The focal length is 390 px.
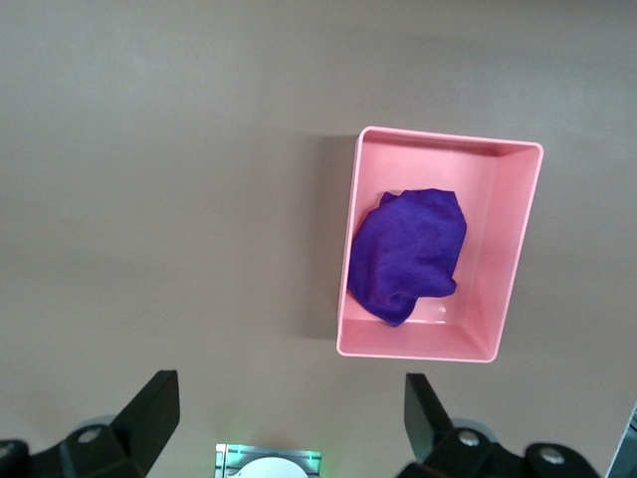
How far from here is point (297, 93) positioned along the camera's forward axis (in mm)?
558

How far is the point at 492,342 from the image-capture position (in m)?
0.582

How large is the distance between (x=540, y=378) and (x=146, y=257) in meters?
0.728

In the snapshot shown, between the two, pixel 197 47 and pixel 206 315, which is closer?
pixel 197 47

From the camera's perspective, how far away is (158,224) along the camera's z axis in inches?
23.60

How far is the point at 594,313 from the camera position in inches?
26.54

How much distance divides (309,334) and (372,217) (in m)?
0.230

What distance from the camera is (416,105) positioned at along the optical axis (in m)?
0.571

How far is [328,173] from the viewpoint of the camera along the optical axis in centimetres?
59.2

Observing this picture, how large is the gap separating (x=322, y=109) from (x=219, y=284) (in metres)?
0.321

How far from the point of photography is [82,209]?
589mm

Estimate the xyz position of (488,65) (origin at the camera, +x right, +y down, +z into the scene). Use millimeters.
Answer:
(245, -257, 560)

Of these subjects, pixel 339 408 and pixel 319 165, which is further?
pixel 339 408

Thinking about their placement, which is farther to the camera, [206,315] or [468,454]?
[206,315]

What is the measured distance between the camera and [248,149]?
0.575 metres

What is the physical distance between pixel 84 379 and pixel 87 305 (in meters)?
0.144

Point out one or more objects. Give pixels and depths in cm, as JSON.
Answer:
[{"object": "cloth", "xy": [410, 254], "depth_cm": 60.2}, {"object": "bin", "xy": [516, 249], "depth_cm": 54.0}]

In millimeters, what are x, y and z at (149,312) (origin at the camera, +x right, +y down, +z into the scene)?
(-285, 119, 639)
